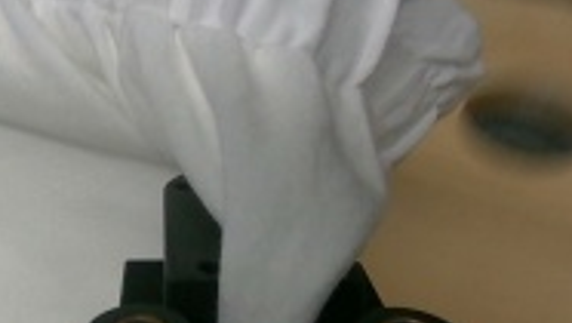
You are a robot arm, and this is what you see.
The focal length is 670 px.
Q: Report the depth value at the point at (456, 155).
A: 302 millimetres from the camera.
Q: Report the depth value at the point at (496, 26).
A: 364 millimetres from the camera.
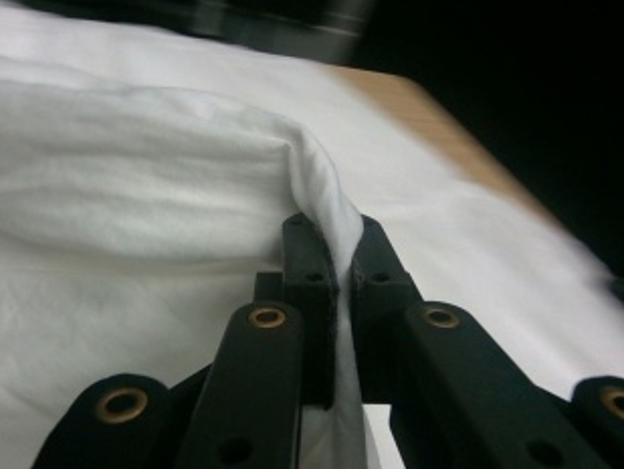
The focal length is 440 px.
Q: Report the depth value at the point at (509, 433).
A: 52 millimetres from the camera.
Q: Report the depth value at the point at (620, 455).
A: 54 millimetres from the camera.
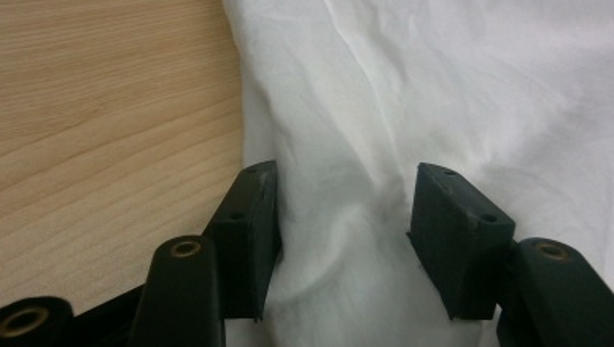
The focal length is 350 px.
Q: Report the depth value at the point at (345, 317).
A: 87 millimetres from the camera.
Q: Report the depth value at the point at (266, 121).
A: 122 millimetres from the camera.
